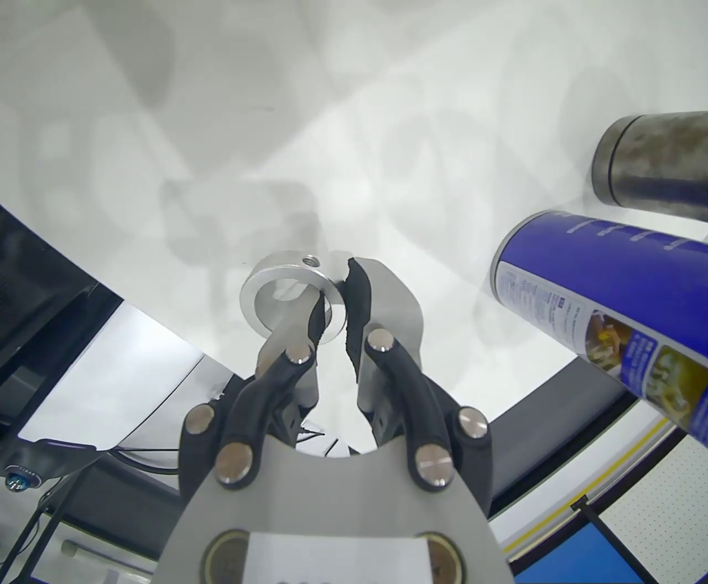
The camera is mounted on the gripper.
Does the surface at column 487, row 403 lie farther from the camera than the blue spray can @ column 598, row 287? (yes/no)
Yes
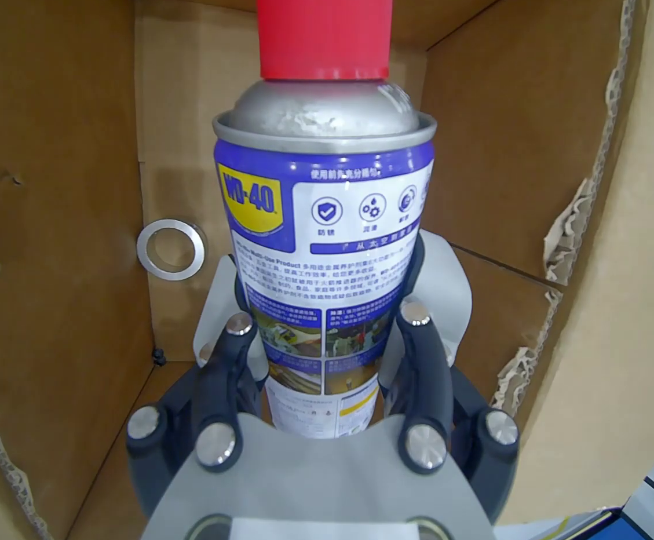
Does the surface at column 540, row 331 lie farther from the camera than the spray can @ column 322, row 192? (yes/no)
Yes
